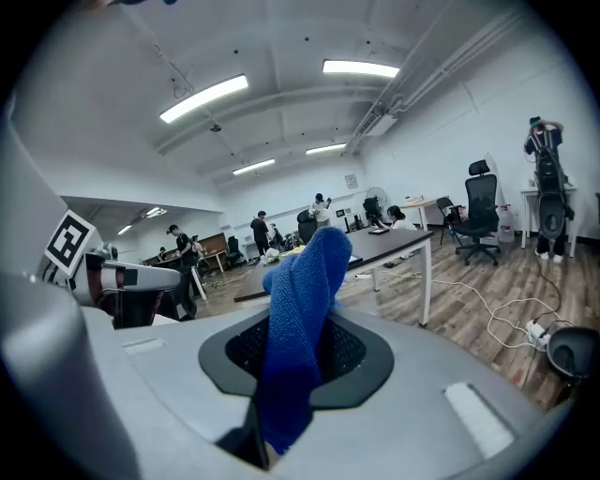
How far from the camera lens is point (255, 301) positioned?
0.625 m

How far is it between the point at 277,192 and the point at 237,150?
6.618 feet

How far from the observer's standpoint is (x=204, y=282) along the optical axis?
143.88 inches

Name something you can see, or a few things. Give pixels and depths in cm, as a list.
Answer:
- cloth [306,292]: 7.8 cm

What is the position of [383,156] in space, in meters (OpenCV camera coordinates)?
(2.590, -2.461, 3.736)

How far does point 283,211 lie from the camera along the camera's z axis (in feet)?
16.538

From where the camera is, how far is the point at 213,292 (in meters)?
2.771

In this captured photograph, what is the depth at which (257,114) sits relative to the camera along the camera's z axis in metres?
2.411

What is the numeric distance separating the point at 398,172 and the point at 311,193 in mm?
2916

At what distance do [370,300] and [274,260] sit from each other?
1129 mm

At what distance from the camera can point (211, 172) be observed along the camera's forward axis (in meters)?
3.720

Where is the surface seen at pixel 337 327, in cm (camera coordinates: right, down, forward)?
(2.1, 5.2, 7.0)

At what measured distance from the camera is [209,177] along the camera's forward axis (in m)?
4.029

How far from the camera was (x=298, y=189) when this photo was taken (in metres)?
4.996

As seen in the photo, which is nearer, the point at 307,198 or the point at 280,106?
the point at 280,106

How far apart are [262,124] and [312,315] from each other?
388.2cm

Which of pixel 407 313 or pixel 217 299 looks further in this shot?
pixel 217 299

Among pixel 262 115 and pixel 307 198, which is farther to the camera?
pixel 307 198
